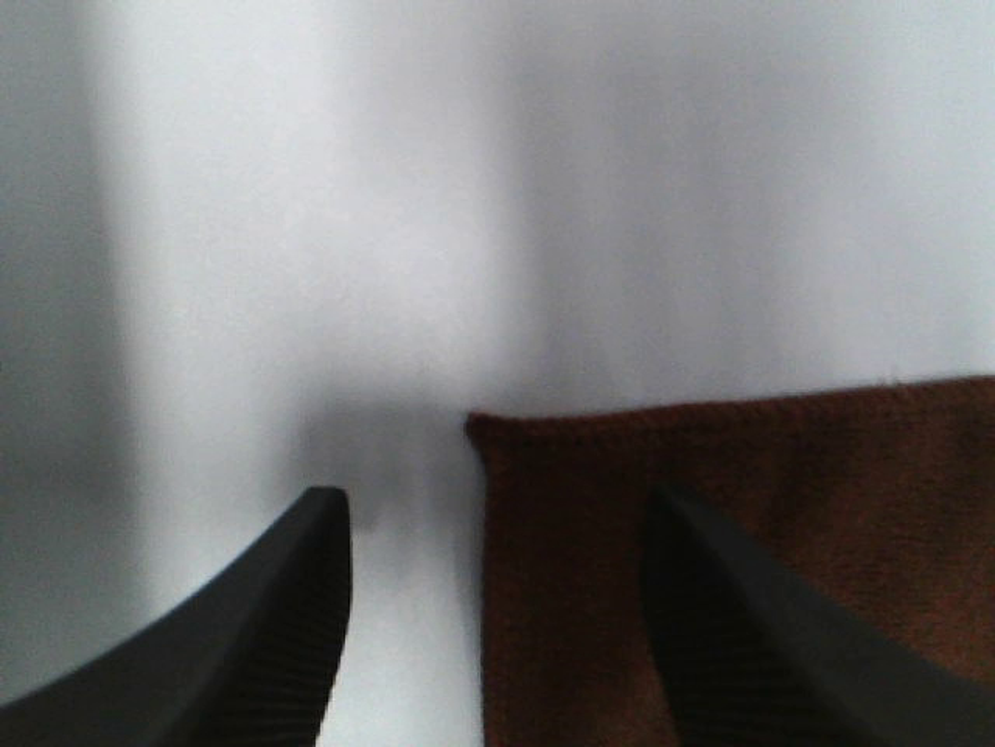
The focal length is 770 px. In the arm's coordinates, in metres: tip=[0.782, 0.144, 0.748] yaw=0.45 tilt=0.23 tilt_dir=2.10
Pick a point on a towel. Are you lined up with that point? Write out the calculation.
Towel: at (840, 506)
Going straight down, the gripper lands at: (494, 509)
Offset right in the image ≈ 0.059 m
Offset up in the image ≈ 0.003 m
Image right, in the arm's axes = (cos(yaw), sin(yaw)) = (cos(0.45), sin(0.45)) = (0.900, 0.435)
Image up, in the arm's axes = (-sin(yaw), cos(yaw)) = (-0.435, 0.900)
Move = offset right * image right + offset up * image up = 0.059 * (0.900, 0.435) + 0.003 * (-0.435, 0.900) = (0.052, 0.028) m
Target = tip + move = (0.782, 0.144) + (0.052, 0.028) = (0.834, 0.172) m
Length of the move = sqrt(0.052^2 + 0.028^2) = 0.059 m
Lined up (within 0.02 m)? 0.059 >= 0.02, so no
